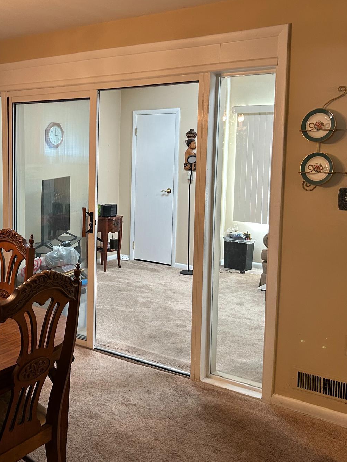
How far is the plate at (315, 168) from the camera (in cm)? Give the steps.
Edge pixels: (300, 168), (334, 168)
Actual size: about 18.5 cm
Size in pixels = 334 - 300 = 34 px
Focal length: about 540 px
Distance = focal length * actual size / size in pixels = 540 * 18.5 / 34 = 293.8 cm
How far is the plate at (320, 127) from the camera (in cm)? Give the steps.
Edge pixels: (300, 125), (335, 125)
Actual size: about 19.0 cm
Size in pixels = 335 - 300 = 35 px
Distance = focal length * actual size / size in pixels = 540 * 19.0 / 35 = 293.1 cm
